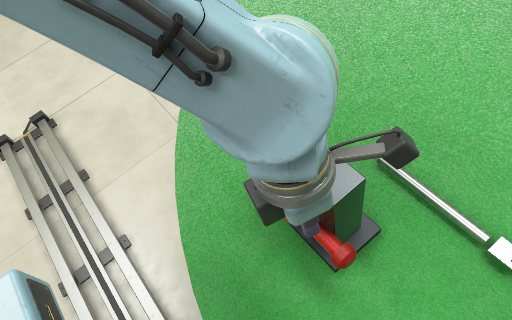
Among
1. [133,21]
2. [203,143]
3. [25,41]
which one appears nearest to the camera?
[133,21]

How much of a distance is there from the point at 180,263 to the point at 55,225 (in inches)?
23.57

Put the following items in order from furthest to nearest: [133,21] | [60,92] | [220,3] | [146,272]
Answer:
[60,92]
[146,272]
[220,3]
[133,21]

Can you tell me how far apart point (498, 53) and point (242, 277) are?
1.903 feet

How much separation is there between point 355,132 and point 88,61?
192.5cm

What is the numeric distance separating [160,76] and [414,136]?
520 mm

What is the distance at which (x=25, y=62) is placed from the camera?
224.8cm

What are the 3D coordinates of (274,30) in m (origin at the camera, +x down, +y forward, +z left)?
(-0.069, 0.205, -0.010)

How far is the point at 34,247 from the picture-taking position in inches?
61.78

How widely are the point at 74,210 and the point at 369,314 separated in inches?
57.30

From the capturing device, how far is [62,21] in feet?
0.56

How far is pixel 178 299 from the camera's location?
134.8cm

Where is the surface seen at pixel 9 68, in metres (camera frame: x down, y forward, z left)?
(-0.532, 2.246, 1.433)

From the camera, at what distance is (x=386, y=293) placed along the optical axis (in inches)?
19.83

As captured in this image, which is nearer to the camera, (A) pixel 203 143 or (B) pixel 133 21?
(B) pixel 133 21

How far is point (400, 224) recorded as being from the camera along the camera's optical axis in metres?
0.55

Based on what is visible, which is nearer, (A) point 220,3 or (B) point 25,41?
(A) point 220,3

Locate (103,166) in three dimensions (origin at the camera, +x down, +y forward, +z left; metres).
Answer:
(0.029, 1.727, 0.682)

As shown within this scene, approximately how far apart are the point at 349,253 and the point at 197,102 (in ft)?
1.03

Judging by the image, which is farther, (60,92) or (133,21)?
(60,92)

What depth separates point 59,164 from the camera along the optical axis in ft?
5.84

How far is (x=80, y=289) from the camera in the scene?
1406 mm

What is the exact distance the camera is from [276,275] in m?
0.54
